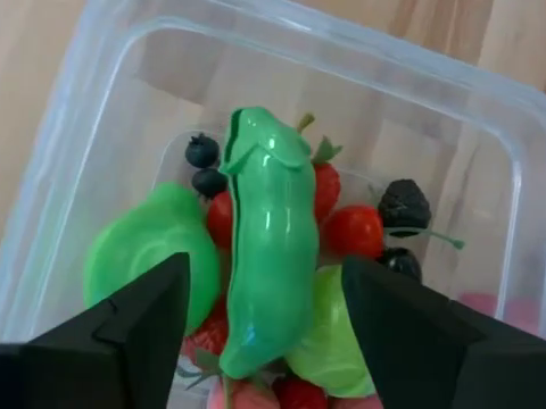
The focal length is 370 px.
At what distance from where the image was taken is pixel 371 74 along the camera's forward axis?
0.210 m

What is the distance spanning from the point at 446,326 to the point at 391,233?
0.118 metres

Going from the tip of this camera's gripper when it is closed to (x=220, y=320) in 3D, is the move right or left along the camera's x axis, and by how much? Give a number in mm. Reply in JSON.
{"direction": "left", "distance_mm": 20}

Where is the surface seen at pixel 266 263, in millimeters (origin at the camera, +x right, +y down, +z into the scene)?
(-2, 19, 122)

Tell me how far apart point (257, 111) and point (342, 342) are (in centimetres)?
9.0

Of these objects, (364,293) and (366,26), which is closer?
(364,293)

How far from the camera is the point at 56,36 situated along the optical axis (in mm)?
170

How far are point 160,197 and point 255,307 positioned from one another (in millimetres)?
57

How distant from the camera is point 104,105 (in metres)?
0.174

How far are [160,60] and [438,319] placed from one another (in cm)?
17.1

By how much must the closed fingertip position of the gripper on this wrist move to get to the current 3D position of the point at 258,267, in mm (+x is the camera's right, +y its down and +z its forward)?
(-5, 1, 12)

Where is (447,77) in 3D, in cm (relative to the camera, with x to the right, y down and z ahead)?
(10.0, -7.3, 22.1)

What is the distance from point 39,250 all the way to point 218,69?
4.91 inches

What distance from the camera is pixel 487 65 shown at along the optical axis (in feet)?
0.739

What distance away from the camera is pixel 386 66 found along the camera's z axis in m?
0.213

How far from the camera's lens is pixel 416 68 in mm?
218

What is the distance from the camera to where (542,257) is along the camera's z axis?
0.720 feet

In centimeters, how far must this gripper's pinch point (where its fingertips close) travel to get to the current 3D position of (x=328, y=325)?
4.3

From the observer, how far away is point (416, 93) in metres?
0.216

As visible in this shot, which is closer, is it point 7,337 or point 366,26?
point 7,337

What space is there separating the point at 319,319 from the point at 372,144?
0.352 feet

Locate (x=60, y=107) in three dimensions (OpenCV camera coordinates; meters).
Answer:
(-0.102, -0.047, 0.168)

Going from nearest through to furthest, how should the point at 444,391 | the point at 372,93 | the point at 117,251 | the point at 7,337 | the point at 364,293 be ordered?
the point at 444,391 → the point at 364,293 → the point at 117,251 → the point at 7,337 → the point at 372,93

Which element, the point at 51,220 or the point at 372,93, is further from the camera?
the point at 372,93

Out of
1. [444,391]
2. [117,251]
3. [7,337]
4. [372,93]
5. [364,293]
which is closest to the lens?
[444,391]

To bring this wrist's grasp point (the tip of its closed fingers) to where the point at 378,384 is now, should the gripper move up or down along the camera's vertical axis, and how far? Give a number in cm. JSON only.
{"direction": "down", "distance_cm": 2.2}

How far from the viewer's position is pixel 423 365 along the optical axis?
71 mm
